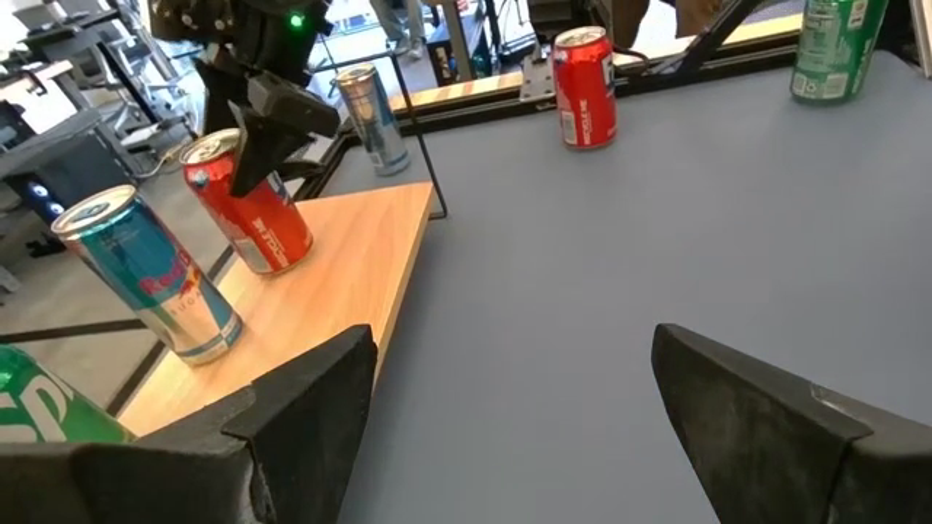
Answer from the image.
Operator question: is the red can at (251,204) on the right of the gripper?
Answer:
No.
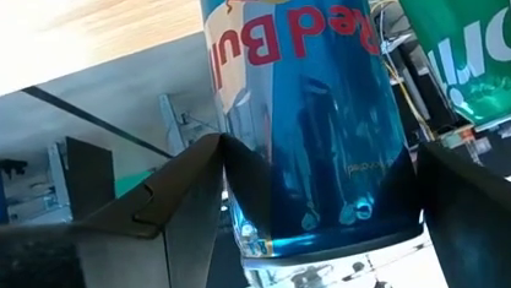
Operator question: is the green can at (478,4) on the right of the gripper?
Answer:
Yes.
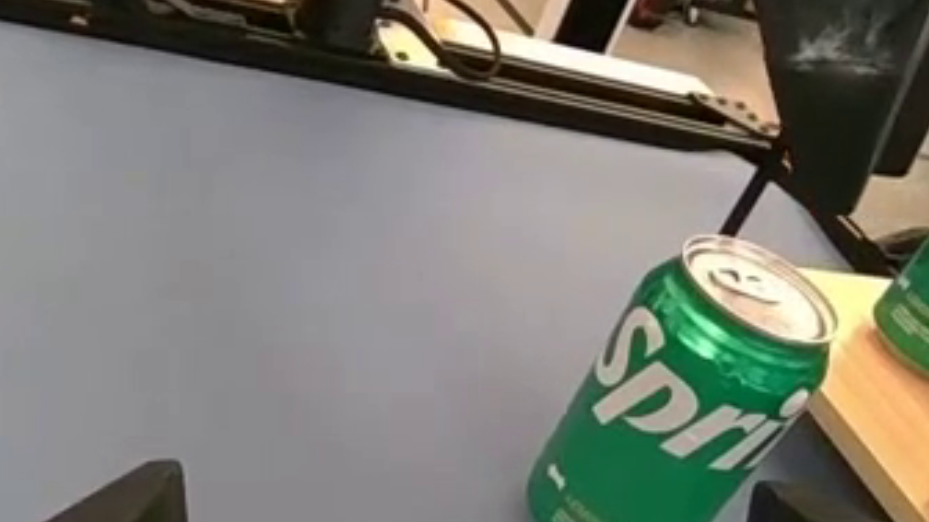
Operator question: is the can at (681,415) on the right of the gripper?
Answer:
Yes.
